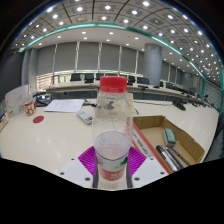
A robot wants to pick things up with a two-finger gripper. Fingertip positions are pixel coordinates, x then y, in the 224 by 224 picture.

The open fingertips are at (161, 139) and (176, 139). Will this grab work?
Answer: Yes

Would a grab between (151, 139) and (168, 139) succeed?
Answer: No

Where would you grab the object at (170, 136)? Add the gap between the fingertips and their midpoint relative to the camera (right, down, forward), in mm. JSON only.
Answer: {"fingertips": [[160, 135], [175, 138]], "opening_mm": 84, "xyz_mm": [252, 115, 321]}

